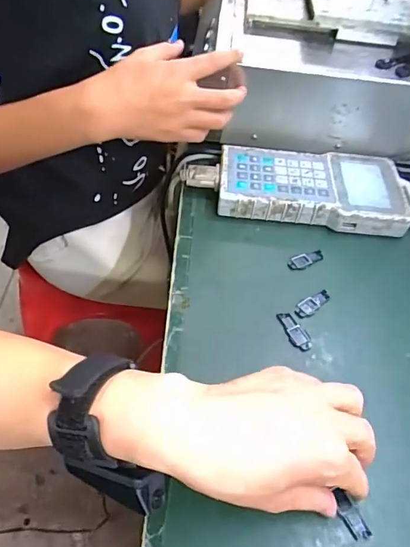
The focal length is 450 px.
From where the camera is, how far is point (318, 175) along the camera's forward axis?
19.24 inches

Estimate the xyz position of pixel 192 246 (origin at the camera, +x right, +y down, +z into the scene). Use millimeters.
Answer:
(-13, -28, 452)

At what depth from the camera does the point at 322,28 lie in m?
0.497

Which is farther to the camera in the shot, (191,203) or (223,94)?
(191,203)

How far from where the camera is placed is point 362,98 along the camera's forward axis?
18.81 inches

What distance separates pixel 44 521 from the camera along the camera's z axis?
2.982 feet

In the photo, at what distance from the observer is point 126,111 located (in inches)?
16.58

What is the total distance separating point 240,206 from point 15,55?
0.289 metres

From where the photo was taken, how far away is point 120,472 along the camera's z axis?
279mm

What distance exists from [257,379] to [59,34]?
406mm

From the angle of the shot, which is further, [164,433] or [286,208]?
[286,208]

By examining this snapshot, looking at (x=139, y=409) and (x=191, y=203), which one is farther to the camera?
(x=191, y=203)

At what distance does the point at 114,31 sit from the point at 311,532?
48.6cm

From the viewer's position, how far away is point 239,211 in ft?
1.541

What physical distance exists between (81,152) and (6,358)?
0.369 metres

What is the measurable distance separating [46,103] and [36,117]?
0.061 feet

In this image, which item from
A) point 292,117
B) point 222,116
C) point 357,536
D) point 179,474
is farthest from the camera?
point 292,117

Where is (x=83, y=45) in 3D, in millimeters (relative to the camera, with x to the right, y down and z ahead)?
(-129, -242, 471)

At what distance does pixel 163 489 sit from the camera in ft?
0.932

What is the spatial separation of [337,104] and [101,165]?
0.310m

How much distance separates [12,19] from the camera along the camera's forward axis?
0.445m

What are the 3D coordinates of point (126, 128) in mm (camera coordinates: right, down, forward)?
(-77, -142, 435)

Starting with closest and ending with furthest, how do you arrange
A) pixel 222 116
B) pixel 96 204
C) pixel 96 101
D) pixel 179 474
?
pixel 179 474, pixel 96 101, pixel 222 116, pixel 96 204
